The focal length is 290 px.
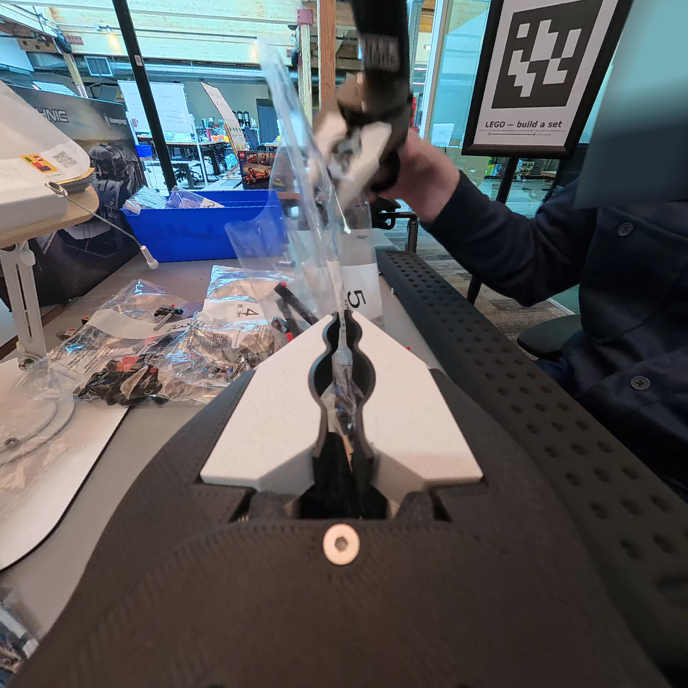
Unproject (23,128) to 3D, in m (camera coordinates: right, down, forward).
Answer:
(-0.265, -0.178, 0.238)

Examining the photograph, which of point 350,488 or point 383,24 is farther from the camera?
point 383,24

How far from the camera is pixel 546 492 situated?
0.061 meters

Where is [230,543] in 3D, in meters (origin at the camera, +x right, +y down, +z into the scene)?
(-0.019, 0.034, 0.049)

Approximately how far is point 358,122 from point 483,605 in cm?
36.8

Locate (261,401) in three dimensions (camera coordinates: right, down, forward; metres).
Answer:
(-0.024, 0.017, 0.082)

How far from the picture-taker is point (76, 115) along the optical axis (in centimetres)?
47.1

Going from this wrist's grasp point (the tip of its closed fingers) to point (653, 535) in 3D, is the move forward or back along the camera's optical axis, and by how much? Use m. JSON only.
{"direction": "forward", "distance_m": 0.027}

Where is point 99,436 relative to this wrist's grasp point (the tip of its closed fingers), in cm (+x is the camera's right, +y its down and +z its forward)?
(-20.8, 9.4, 9.4)

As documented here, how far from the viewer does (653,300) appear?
306 millimetres

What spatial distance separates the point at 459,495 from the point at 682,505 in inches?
10.01

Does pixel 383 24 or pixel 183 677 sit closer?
pixel 183 677

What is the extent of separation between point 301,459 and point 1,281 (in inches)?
22.31

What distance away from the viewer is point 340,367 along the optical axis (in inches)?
6.59

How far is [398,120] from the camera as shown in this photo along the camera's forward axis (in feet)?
0.912

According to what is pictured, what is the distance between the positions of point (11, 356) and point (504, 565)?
50.5 centimetres

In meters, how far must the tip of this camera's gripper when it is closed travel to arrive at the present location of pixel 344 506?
0.139

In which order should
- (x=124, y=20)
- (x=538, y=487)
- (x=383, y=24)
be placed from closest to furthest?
1. (x=538, y=487)
2. (x=383, y=24)
3. (x=124, y=20)

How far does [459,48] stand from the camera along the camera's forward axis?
3362mm

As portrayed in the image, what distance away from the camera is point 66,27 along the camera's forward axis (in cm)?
489.0

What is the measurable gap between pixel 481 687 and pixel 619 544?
21.6 centimetres

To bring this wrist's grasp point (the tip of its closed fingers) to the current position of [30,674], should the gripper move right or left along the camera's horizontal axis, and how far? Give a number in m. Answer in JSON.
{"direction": "left", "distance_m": 0.043}

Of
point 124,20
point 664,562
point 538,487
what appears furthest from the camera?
point 124,20

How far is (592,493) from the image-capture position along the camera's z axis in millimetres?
198

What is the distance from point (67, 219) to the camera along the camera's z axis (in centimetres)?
24.8

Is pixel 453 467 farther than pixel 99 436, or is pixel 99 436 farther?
pixel 99 436

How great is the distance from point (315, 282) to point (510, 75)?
82.4 centimetres
